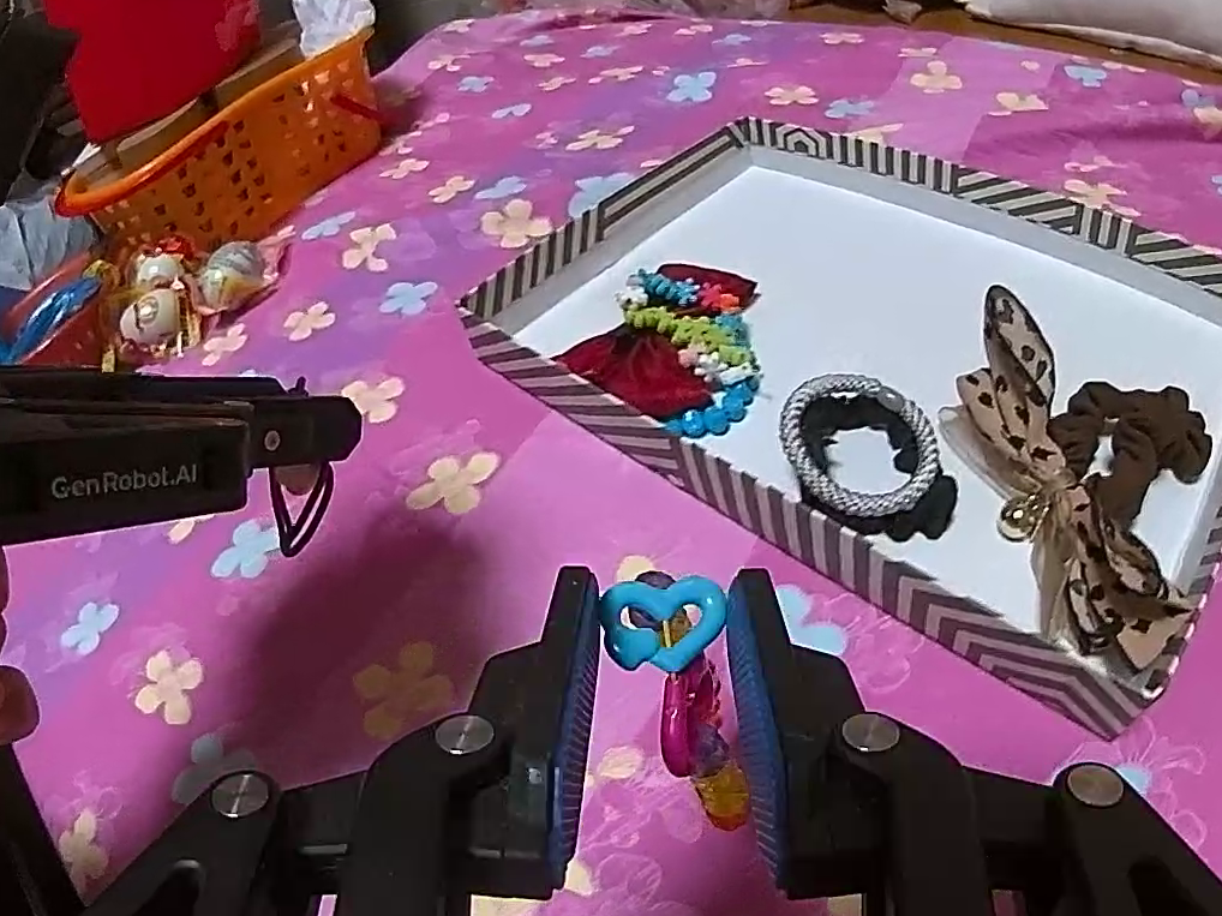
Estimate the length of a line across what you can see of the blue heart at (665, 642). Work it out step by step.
Actual span ≈ 1.5 cm
Edge pixels: (661, 588), (668, 672)
Span in pixels = √((668 - 661)² + (672 - 588)²) = 84 px
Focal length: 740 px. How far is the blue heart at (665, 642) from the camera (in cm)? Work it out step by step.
Depth = focal length × actual span / span in pixels = 740 × 1.5 / 84 = 13.2 cm
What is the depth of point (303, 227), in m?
0.554
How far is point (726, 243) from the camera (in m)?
0.398
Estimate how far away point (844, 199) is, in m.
0.406
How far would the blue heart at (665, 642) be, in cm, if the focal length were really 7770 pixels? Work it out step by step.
Depth = focal length × actual span / span in pixels = 7770 × 1.5 / 84 = 138.8 cm
